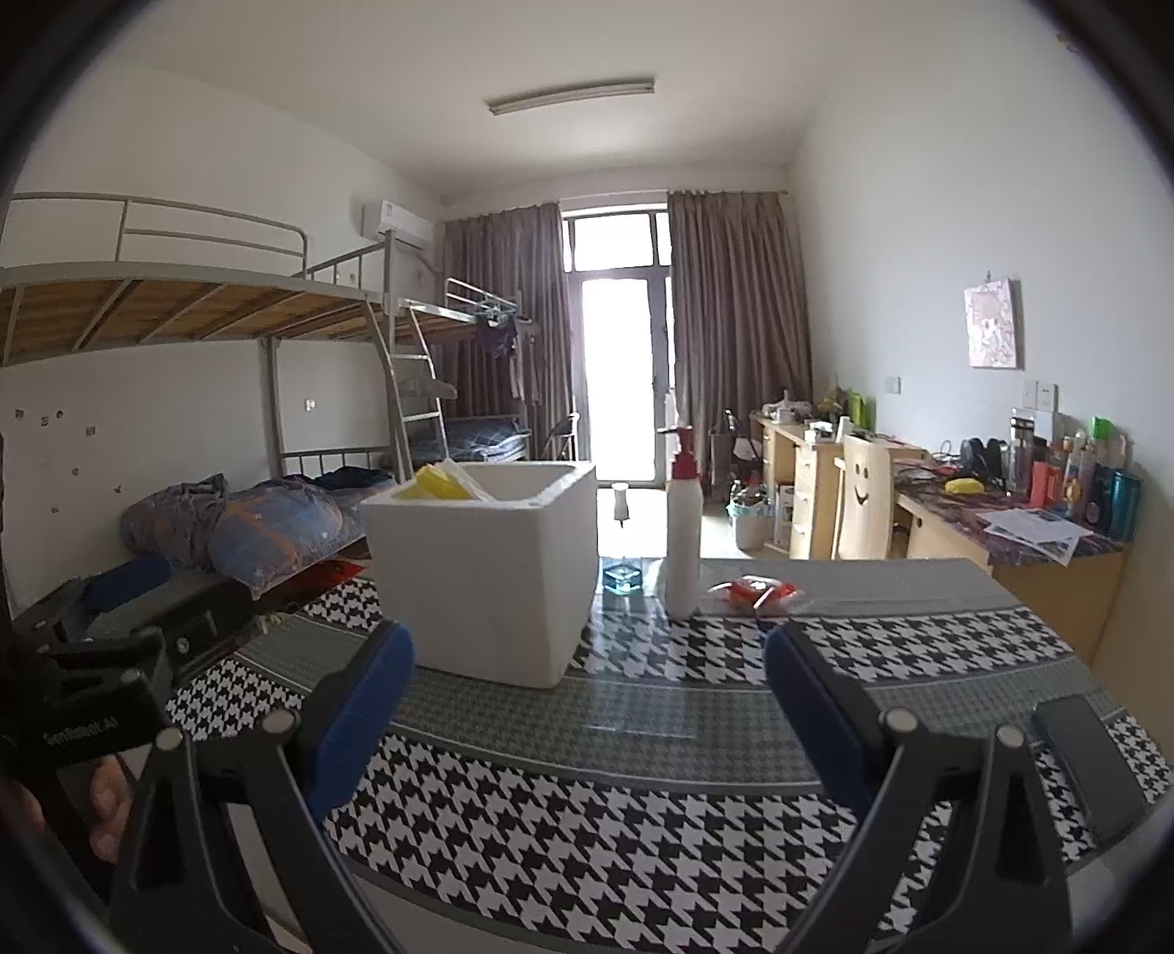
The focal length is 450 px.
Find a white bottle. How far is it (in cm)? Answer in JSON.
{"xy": [682, 564], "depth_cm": 43.2}
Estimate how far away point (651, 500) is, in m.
3.623
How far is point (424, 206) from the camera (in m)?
3.330
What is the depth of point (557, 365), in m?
3.711
